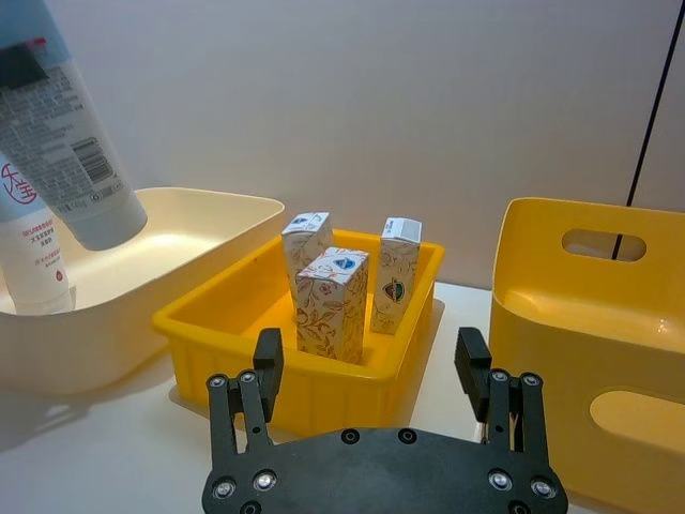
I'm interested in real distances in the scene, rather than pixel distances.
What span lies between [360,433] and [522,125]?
1.348 ft

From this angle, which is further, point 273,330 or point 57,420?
point 57,420

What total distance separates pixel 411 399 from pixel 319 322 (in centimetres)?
10.0

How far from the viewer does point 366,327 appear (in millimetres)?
418

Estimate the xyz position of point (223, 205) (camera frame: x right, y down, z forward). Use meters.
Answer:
(-0.174, -0.074, 0.603)

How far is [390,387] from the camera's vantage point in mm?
248

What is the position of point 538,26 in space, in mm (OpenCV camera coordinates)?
(188, -223, 402)

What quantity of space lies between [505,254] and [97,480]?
0.415 m

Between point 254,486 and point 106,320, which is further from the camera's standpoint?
point 106,320

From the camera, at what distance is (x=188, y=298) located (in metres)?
0.328

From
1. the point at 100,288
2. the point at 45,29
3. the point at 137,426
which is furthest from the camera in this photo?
the point at 100,288

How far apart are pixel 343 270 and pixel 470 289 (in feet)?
0.857

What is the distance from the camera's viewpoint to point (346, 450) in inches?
4.61

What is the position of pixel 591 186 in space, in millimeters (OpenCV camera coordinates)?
(258, -73, 437)

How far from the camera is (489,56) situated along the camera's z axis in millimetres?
426

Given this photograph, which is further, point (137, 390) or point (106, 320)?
point (137, 390)

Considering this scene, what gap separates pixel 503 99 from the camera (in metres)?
0.435

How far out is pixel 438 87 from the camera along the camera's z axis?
0.453 m

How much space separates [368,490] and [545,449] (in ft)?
0.188

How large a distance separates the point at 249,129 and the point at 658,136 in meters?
0.456

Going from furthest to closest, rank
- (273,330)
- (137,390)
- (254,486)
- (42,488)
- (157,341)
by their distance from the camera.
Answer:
(157,341) > (137,390) > (42,488) > (273,330) > (254,486)

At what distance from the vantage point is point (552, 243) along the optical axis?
0.461 m

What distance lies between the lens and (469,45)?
42.9 centimetres
